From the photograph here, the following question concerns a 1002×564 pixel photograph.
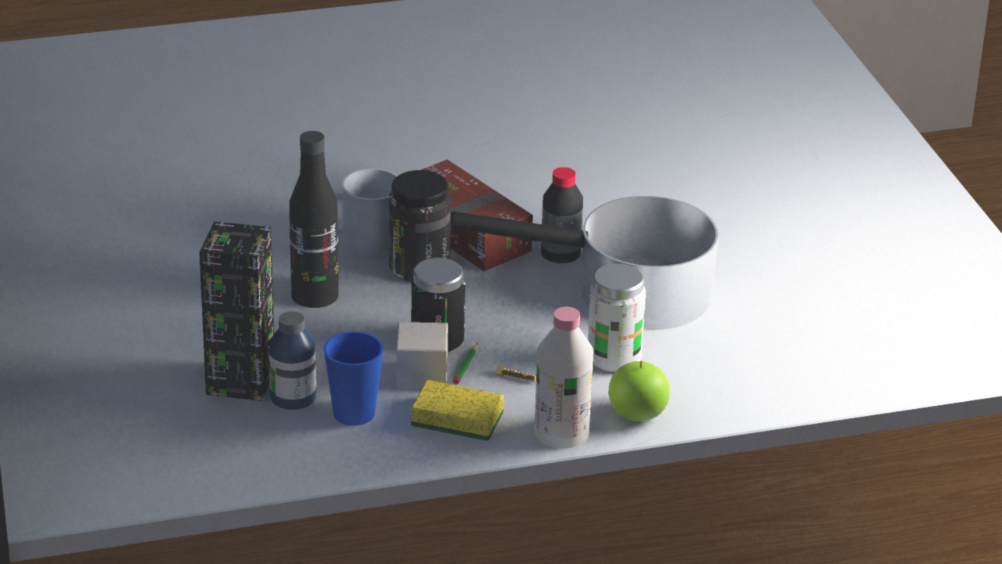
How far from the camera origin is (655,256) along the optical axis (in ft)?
11.094

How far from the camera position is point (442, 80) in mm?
3781

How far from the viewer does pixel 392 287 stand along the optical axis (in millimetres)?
3317

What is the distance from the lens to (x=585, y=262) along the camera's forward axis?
3.266m

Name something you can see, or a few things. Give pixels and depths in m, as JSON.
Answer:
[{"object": "pot", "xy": [637, 243], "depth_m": 3.372}, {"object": "box", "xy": [236, 309], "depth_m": 3.037}]

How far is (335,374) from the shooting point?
3.025 metres

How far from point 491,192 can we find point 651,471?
3.652ft

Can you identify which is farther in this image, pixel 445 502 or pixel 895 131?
pixel 445 502

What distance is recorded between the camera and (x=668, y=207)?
131.47 inches

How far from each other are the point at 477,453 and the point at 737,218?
635 mm

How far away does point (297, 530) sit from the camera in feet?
13.918

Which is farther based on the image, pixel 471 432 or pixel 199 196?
pixel 199 196

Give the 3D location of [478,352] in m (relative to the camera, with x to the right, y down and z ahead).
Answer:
(-0.027, 0.087, 3.200)

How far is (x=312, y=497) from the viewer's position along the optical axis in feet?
9.687

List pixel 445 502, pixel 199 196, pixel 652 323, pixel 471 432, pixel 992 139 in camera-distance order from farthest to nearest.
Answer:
pixel 992 139, pixel 445 502, pixel 199 196, pixel 652 323, pixel 471 432

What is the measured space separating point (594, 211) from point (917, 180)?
53.0 centimetres

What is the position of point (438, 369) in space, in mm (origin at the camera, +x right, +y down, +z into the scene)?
(-74, 104, 3112)

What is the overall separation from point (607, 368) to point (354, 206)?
416 millimetres
